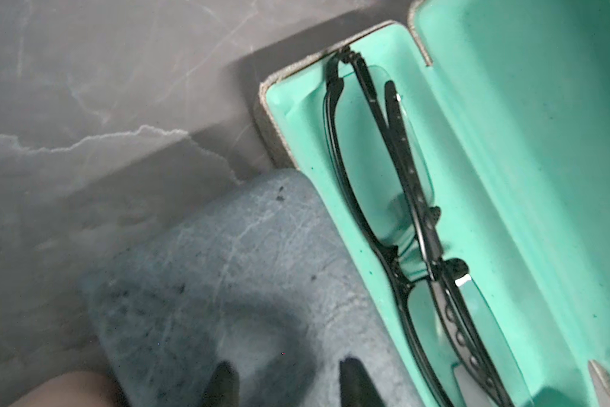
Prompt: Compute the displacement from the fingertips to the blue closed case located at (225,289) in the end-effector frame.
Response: 1.9 cm left, then 1.5 cm up, then 1.2 cm forward.

